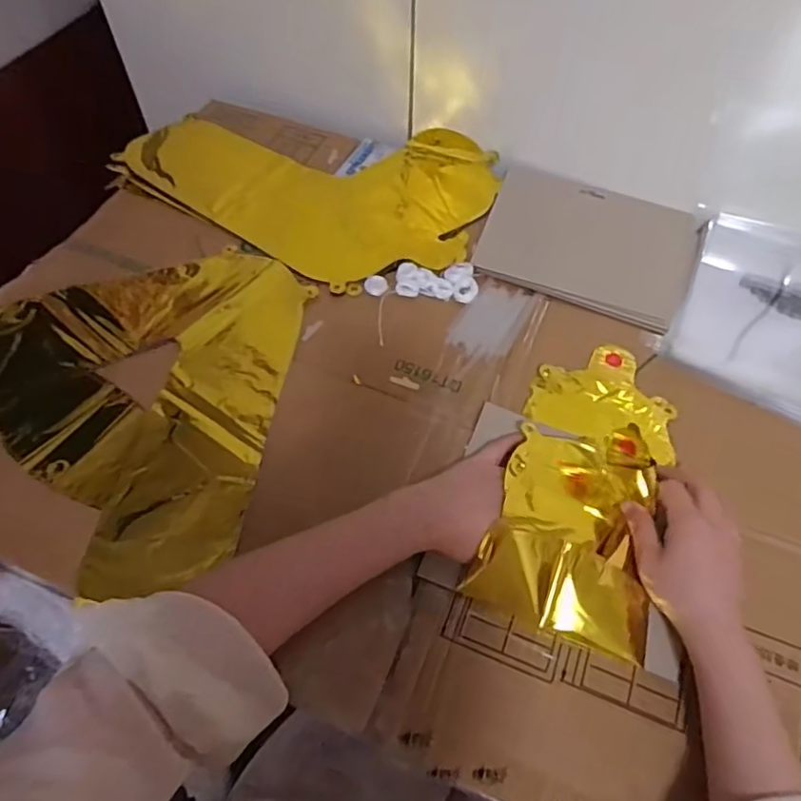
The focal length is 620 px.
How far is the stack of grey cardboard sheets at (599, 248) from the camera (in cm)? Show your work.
Endpoints: (490, 210), (691, 279)
Physical size ≈ 21.8 cm
Size in the image = √((691 - 490)² + (279 - 210)²) = 213 px
Depth = focal length · physical size / size in the image = 620 · 21.8 / 213 = 63.5 cm
